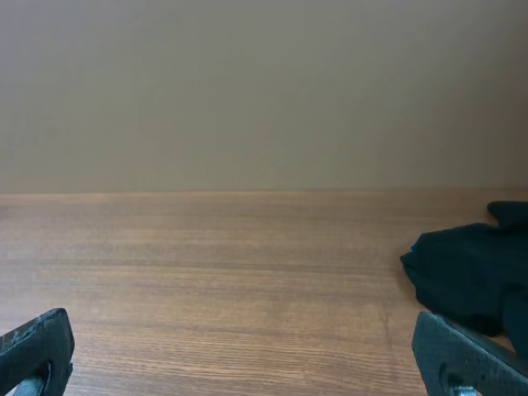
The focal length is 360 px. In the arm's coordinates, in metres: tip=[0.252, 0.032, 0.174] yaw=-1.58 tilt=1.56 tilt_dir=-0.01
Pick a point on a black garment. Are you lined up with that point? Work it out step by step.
Black garment: pixel (509, 276)
Spot straight below the gripper: below the picture
Error right in the picture ≈ 0.245 m
Error up in the picture ≈ 0.213 m
Picture right, in the arm's axes = (cos(yaw), sin(yaw)) = (cos(-1.58), sin(-1.58)) = (-0.009, -1.000)
Picture up, in the arm's axes = (-sin(yaw), cos(yaw)) = (1.000, -0.009)
Move = error right × picture right + error up × picture up = 0.245 × (-0.009, -1.000) + 0.213 × (1.000, -0.009) = (0.211, -0.247) m
Goal = tip + move = (0.252, 0.032) + (0.211, -0.247) = (0.463, -0.215) m
Distance to move = √(0.211² + (-0.247)²) = 0.325 m
Lined up (within 0.02 m)? 0.325 ≥ 0.02, so no
